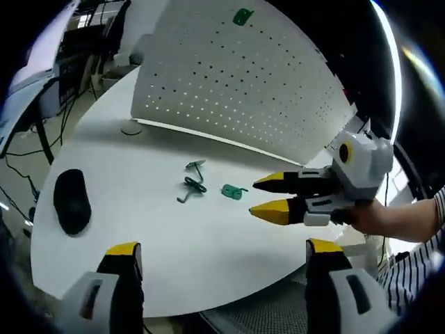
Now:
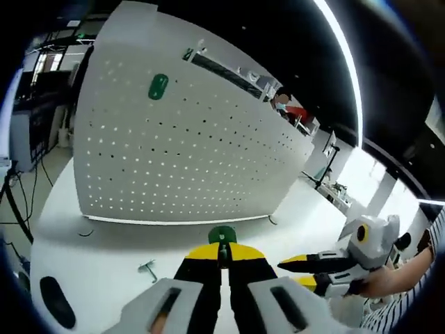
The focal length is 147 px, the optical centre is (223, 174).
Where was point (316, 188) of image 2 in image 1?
hidden
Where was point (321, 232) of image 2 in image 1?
hidden
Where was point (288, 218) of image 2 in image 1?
hidden
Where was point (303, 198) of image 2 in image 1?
hidden
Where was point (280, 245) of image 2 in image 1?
hidden
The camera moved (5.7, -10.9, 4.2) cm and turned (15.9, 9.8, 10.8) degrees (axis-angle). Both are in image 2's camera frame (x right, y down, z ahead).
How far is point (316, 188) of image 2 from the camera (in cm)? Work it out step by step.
Same point in image 1: hidden, so can't triangulate
Estimated depth ≈ 192.6 cm
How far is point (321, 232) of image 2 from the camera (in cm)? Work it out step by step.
Same point in image 1: hidden, so can't triangulate
Estimated depth ≈ 70.0 cm
